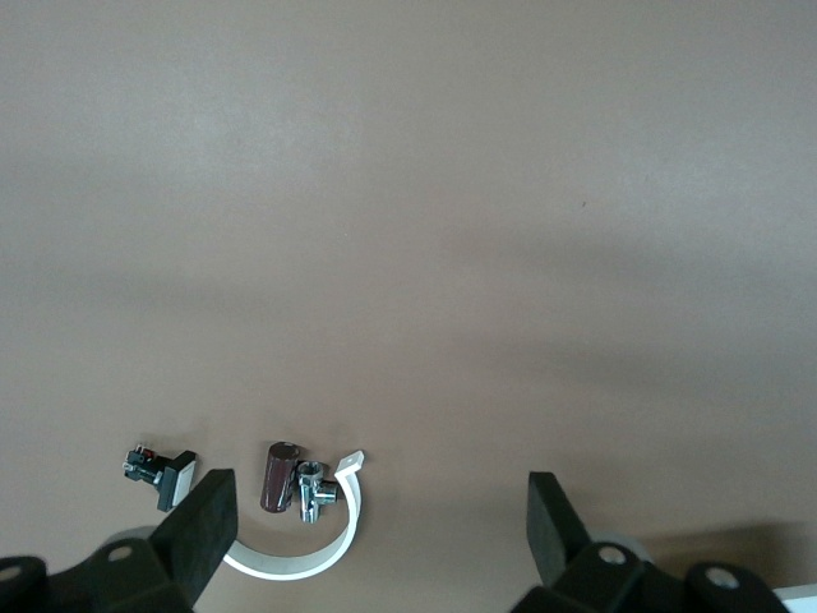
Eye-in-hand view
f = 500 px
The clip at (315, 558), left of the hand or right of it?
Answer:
It's left for the clip at (315, 558).
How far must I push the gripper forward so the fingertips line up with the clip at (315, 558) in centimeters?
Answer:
32.2 cm forward.
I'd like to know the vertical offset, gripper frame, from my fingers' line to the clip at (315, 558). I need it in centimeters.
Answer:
Nudge it 22.0 cm down.
